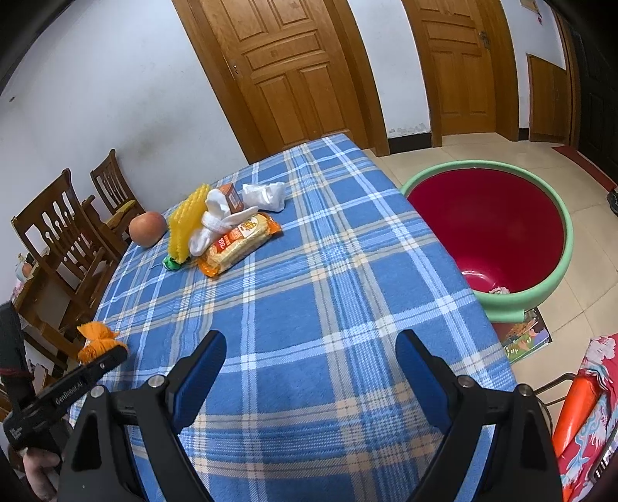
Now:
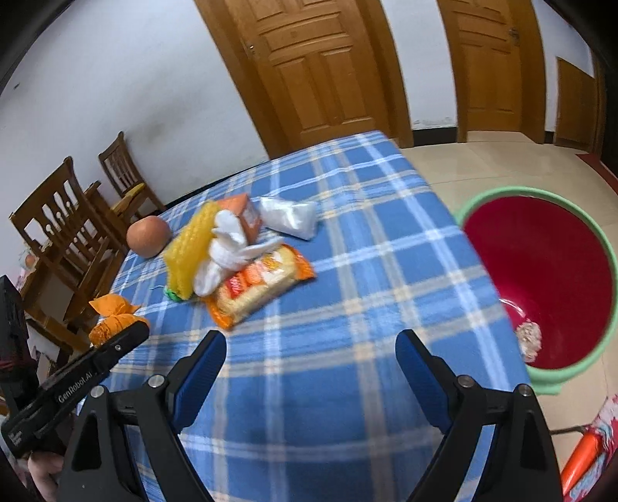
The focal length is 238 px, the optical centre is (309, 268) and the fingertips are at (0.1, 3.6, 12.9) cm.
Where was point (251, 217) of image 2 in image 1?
[235, 200]
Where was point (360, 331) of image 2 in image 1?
[315, 262]
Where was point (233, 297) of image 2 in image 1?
[220, 251]
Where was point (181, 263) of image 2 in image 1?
[181, 224]
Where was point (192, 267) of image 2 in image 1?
[188, 233]
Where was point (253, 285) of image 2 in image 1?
[235, 240]
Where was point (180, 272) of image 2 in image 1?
[179, 232]
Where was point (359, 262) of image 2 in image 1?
[316, 219]
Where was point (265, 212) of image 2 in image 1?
[245, 195]
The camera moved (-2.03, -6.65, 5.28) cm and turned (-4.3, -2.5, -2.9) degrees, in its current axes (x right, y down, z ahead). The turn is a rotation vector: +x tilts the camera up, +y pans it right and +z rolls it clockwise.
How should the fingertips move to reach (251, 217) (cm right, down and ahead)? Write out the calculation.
In image 1: (235, 200)
Lens distortion: too large to triangulate
Depth by eye ≈ 25.3 cm
Right of the camera ≈ -6.4 cm
Down from the camera ≈ -5.6 cm
Offset = (right, down, depth) - fingertips = (-6.4, -5.6, 25.3) - (0.1, 3.6, 12.9) = (-6.5, -9.2, 12.4) cm
Between the fingers? no
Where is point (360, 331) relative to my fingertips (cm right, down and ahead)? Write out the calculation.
In image 1: (315, 262)
Lens distortion: small
Corrected for the turn = (315, 262) rotated by (4.3, 2.5, 2.9) degrees = (326, 245)
Parallax in y = 245 - 331 = -86 px
Pixels from centre = 245 - 268 = -23 px
Depth = (focal length · move down - pixels from centre · move ahead) / parallax = (238 · (-6.65) - (-23) · 5.28) / (-86) = (-1582.7 - (-121.44)) / (-86) = -1461.26 / (-86) = 17.0 cm
Right of the camera ≈ 3.8 cm
Down from the camera ≈ 4.7 cm
Offset = (right, down, depth) - fingertips = (3.8, 4.7, 17.0) - (0.1, 3.6, 12.9) = (3.7, 1.1, 4.1) cm
Between the fingers? no
